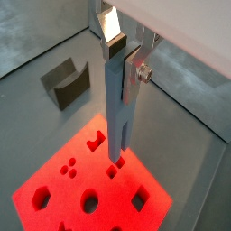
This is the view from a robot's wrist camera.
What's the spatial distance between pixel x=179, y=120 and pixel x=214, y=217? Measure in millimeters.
207 mm
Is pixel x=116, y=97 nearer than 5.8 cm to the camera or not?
no
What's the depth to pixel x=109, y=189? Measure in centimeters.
28.6 cm
